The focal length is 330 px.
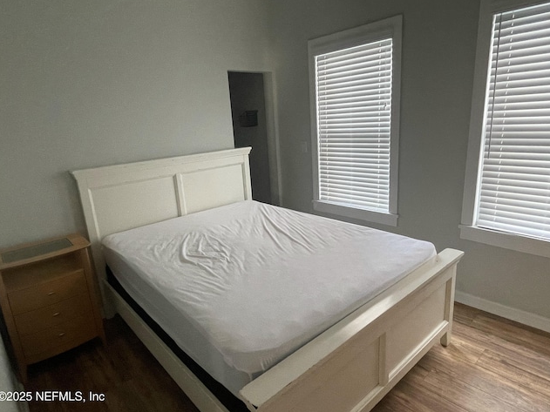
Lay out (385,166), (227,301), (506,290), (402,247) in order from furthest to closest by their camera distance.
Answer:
(385,166) > (506,290) > (402,247) > (227,301)

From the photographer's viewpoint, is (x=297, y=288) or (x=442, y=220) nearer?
(x=297, y=288)

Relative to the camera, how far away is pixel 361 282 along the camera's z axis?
5.24 ft

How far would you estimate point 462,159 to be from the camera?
241 cm

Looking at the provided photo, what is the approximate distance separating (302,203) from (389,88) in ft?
5.06

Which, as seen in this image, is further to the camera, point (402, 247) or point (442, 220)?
point (442, 220)

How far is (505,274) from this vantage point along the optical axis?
235 centimetres

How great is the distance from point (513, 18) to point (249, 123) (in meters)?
2.83

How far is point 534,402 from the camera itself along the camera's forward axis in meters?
1.67

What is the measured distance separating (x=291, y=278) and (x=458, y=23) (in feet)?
6.79

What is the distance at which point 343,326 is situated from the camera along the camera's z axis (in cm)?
139

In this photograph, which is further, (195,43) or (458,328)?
(195,43)

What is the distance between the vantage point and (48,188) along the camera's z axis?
7.80ft

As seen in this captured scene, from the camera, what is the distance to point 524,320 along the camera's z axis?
90.3 inches

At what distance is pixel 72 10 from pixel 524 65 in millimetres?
3030

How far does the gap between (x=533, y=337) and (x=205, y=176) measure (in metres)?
2.78

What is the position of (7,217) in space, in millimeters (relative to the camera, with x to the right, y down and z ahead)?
(-1815, 77, 2248)

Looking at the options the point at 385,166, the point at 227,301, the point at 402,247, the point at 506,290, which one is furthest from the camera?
the point at 385,166

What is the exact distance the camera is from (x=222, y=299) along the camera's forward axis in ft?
4.95

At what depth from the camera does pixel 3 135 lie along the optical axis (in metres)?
2.18

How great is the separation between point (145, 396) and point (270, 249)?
108cm

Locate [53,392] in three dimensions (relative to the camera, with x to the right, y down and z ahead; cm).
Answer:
(-128, 108, 192)

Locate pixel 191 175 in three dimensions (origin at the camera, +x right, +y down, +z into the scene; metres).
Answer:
(-0.77, -0.28, 3.03)
